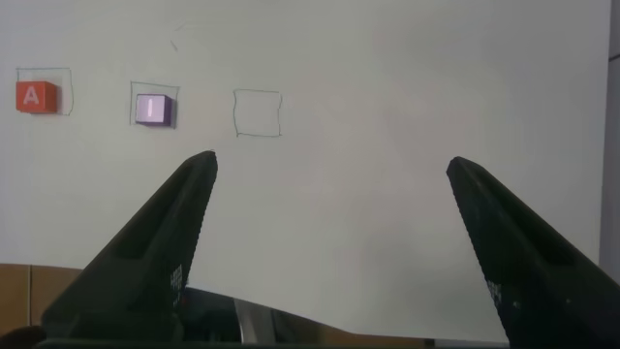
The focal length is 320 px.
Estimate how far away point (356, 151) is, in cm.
32.8
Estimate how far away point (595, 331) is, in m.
0.062
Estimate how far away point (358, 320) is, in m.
0.325
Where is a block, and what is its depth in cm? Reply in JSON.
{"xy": [35, 92], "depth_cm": 31.5}
